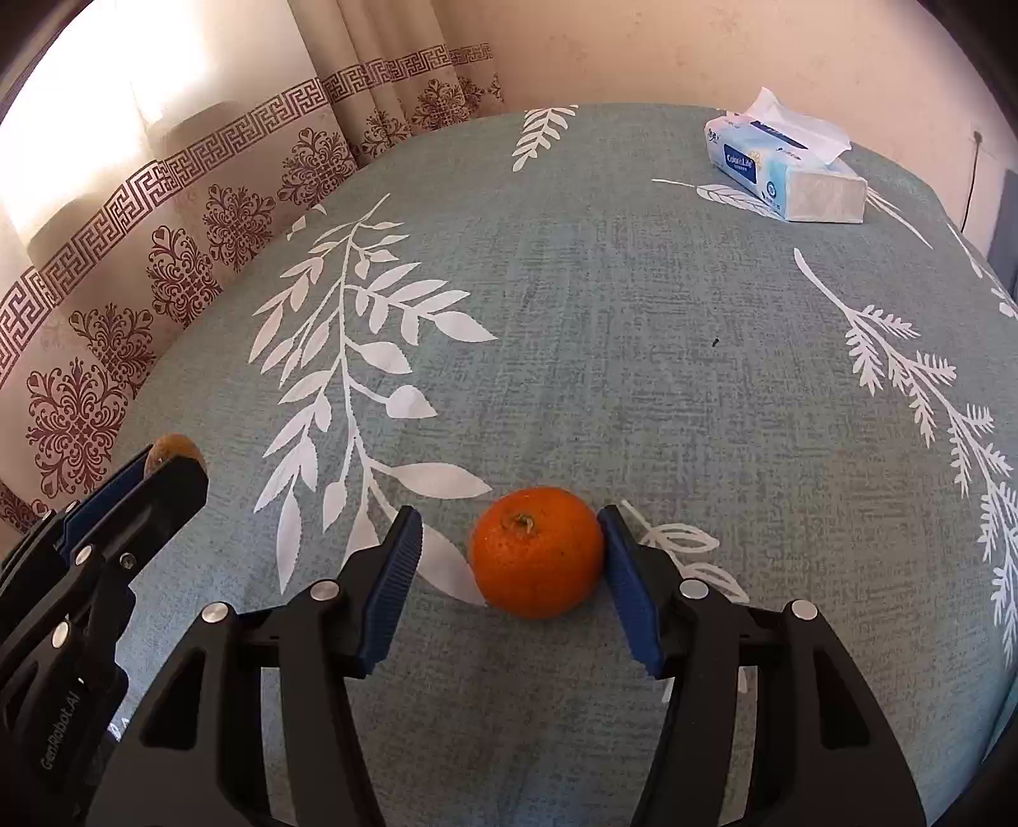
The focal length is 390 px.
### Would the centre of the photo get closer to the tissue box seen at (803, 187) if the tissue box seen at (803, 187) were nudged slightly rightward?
no

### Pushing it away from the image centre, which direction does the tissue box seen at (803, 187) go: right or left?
right

